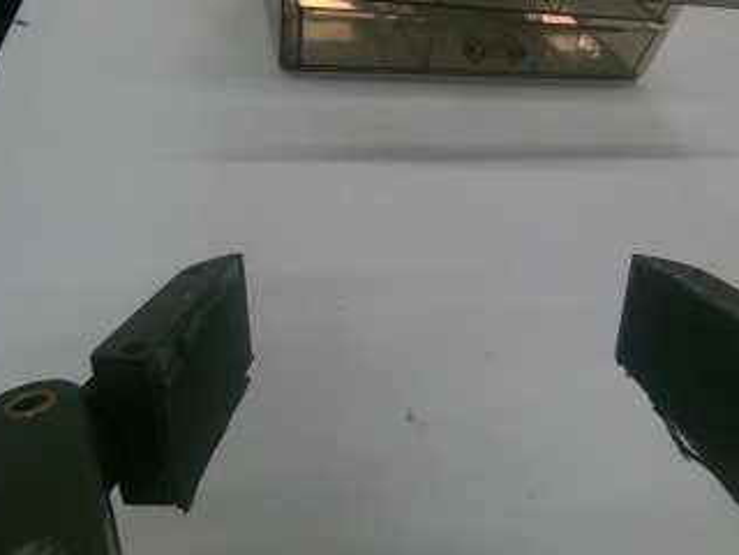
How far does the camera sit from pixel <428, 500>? About 13.7 centimeters.
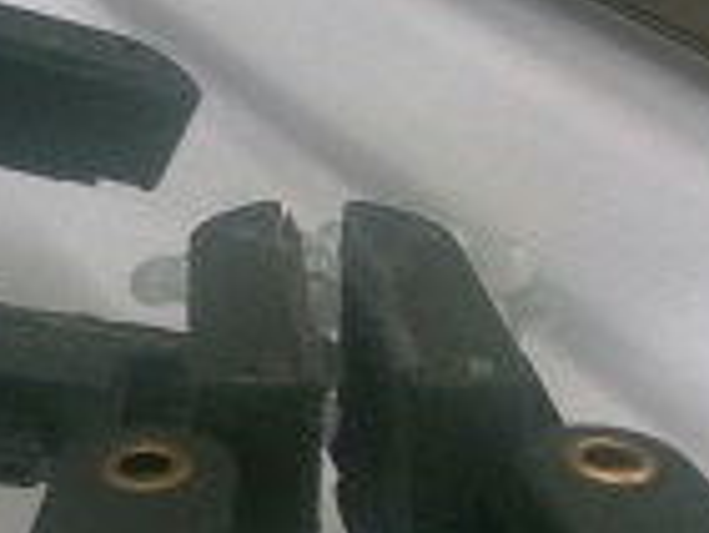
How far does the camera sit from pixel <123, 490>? About 6.9 centimeters.
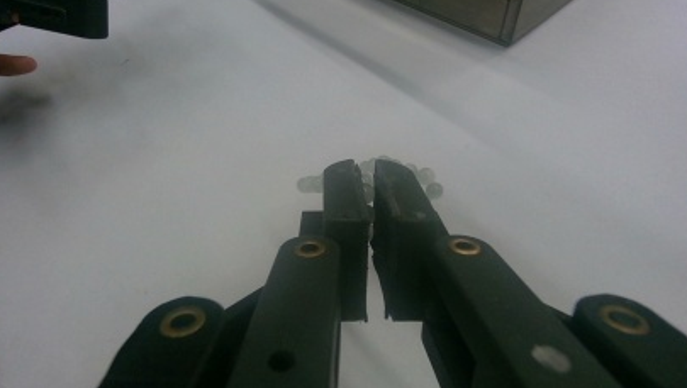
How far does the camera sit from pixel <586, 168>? About 19.1 centimeters.
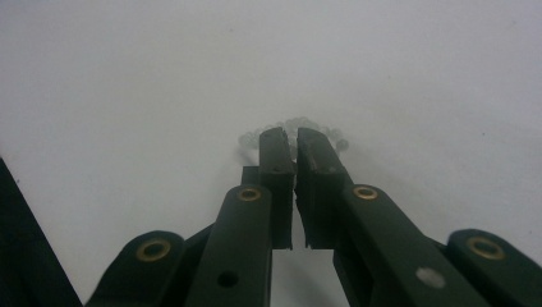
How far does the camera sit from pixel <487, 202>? About 11.8 centimeters.
